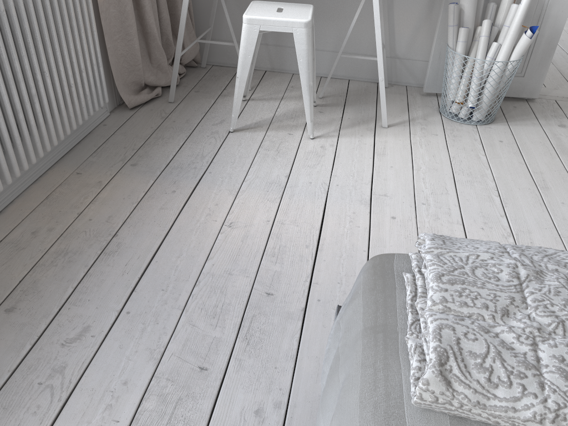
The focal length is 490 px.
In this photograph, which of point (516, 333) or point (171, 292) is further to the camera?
point (171, 292)

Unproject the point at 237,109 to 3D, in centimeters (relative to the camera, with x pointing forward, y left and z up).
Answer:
(231, 22, 48)

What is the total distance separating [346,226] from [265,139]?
73 cm

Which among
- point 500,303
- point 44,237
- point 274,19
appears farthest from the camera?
point 274,19

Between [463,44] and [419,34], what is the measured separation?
41cm

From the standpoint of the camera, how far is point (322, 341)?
1.36m

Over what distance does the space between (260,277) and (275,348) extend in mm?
283

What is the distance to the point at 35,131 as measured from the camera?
1758 millimetres

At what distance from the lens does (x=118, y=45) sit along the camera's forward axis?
2.36 metres

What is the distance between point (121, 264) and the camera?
157 cm

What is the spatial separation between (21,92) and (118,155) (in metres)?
0.53

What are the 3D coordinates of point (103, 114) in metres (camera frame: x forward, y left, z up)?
(2.43, 0.89, 0.48)

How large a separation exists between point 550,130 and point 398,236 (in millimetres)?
1356

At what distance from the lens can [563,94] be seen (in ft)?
9.76

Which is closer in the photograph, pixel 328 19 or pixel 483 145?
pixel 483 145

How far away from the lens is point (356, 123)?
8.25 feet

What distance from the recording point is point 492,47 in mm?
2455

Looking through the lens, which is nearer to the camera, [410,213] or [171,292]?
[171,292]

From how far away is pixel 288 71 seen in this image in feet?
10.1

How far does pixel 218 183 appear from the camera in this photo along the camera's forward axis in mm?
1995

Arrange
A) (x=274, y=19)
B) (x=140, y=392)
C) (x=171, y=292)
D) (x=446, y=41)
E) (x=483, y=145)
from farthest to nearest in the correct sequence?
(x=446, y=41) → (x=483, y=145) → (x=274, y=19) → (x=171, y=292) → (x=140, y=392)

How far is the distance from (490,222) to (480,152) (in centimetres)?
58

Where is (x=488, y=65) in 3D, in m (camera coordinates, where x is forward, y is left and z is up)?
(2.35, -0.98, 0.70)
